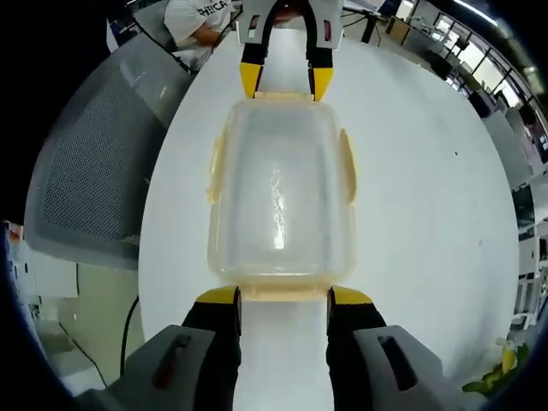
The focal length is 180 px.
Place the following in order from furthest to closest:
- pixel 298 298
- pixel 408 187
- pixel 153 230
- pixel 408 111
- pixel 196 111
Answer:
pixel 408 111 → pixel 196 111 → pixel 408 187 → pixel 153 230 → pixel 298 298

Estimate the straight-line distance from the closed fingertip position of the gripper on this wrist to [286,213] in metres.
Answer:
0.083

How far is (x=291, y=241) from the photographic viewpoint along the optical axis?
0.612ft

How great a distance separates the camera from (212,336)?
2.19 inches

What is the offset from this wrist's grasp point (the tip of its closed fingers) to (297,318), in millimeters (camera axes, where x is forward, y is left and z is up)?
(43, -7, -63)

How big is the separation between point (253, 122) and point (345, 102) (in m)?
0.174

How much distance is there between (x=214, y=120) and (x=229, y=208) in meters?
0.150

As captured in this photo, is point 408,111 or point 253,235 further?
point 408,111

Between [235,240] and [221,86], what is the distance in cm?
27.6

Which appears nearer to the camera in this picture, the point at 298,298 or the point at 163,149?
the point at 298,298

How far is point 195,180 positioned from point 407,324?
1.135ft

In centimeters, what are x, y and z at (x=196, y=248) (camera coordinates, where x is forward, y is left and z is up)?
(18.8, 9.6, -4.6)

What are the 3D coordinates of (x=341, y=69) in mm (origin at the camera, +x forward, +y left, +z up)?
(301, -135, 310)

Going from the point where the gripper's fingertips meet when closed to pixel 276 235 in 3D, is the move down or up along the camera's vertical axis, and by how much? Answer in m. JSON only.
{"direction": "up", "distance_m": 0.027}

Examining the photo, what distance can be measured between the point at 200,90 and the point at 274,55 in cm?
19.4

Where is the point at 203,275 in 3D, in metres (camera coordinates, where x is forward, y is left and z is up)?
(0.180, 0.086, -0.074)

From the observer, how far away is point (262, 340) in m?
0.161

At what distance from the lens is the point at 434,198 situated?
0.219m

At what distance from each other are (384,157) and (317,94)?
14.5cm

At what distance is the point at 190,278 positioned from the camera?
178 millimetres

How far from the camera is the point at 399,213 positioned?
208 millimetres

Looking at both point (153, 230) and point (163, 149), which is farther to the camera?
point (163, 149)

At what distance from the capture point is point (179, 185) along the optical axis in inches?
8.22

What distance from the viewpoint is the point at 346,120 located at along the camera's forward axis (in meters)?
0.249

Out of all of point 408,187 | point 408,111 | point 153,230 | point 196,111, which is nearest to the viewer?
point 153,230

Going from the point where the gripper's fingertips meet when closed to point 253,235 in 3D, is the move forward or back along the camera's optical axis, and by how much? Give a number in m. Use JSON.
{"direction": "forward", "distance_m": 0.057}

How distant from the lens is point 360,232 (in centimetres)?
19.9
